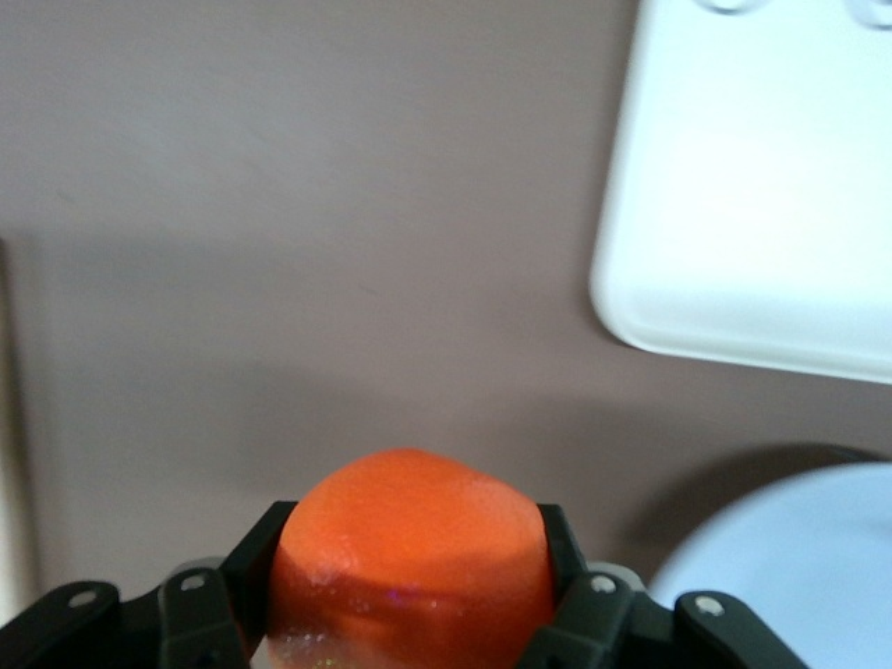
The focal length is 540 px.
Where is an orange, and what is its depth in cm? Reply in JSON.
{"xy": [410, 563], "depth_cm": 10.8}
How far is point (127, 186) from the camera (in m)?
0.28
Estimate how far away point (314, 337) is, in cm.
29.0
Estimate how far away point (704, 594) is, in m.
0.11
